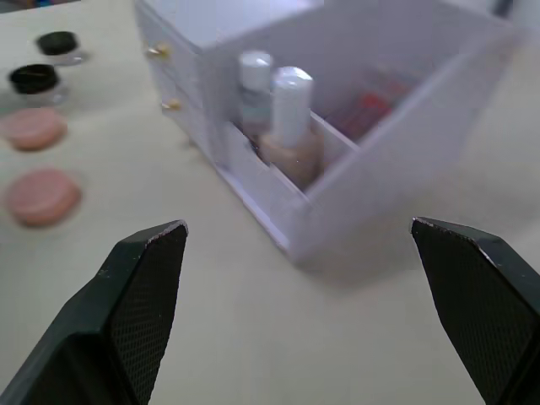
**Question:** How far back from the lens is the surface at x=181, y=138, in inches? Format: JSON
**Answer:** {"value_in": 14.1}

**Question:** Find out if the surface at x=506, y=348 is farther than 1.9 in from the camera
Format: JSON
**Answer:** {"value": true}

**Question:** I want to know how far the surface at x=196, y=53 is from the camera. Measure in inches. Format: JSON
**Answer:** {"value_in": 9.0}

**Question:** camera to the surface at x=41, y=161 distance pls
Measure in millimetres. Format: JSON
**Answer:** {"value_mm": 336}

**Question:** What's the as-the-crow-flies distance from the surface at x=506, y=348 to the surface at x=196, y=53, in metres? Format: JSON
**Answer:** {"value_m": 0.232}

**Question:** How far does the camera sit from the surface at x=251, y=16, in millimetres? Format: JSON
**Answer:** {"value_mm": 259}

